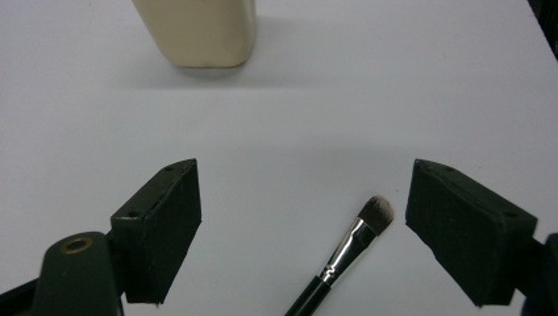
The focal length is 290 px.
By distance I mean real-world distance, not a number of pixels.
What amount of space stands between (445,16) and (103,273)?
0.33 meters

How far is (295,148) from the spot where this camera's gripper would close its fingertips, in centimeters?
10.8

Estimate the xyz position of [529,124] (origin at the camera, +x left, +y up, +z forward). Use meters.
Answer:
(-0.192, 0.025, 0.217)

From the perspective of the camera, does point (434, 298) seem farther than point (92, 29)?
No

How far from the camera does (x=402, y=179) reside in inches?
8.04

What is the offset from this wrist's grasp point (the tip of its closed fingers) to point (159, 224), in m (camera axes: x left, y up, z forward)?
(0.038, -0.010, -0.042)

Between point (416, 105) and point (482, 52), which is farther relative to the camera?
point (482, 52)

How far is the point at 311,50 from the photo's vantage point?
263 millimetres

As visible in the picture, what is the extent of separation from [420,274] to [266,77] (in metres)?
0.19

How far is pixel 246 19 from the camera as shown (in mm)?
228

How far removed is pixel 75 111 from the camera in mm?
246

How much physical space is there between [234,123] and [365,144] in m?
0.10

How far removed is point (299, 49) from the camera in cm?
26.4

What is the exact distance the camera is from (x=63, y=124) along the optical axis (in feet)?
0.79

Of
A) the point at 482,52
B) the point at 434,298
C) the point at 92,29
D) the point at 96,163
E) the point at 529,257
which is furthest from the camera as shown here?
the point at 92,29

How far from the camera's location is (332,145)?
21.9cm

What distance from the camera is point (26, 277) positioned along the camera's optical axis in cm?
18.8

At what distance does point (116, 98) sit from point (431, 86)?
0.887 feet

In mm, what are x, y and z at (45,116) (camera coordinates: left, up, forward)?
(202, 36, 246)

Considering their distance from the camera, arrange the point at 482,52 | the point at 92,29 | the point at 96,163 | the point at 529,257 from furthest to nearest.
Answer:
the point at 92,29 → the point at 482,52 → the point at 96,163 → the point at 529,257

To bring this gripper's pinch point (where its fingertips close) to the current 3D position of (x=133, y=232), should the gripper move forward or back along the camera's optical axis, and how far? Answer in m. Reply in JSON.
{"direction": "back", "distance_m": 0.049}

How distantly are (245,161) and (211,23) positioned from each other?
4.09 inches

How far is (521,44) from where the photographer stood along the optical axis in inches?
9.93

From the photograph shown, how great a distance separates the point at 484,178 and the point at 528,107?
0.08 meters

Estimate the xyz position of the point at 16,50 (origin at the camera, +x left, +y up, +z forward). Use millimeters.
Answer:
(261, 107, 284)

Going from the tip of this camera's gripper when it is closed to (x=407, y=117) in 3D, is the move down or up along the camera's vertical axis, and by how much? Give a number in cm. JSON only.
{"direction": "up", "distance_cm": 3.8}
